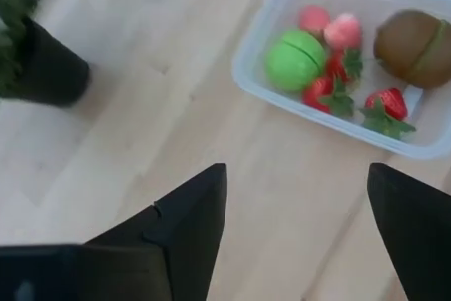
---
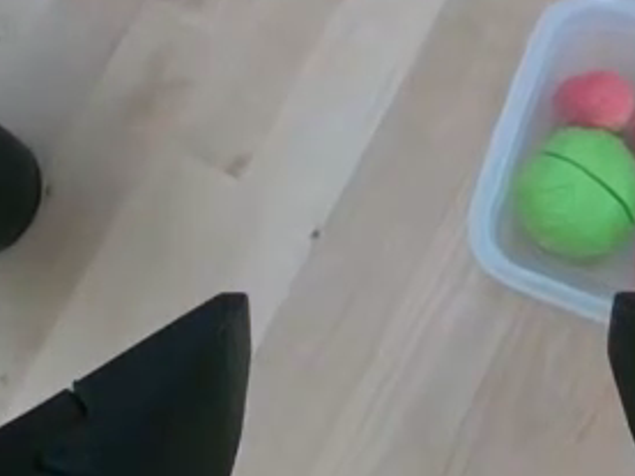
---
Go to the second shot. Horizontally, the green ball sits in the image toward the right.
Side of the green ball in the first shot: right.
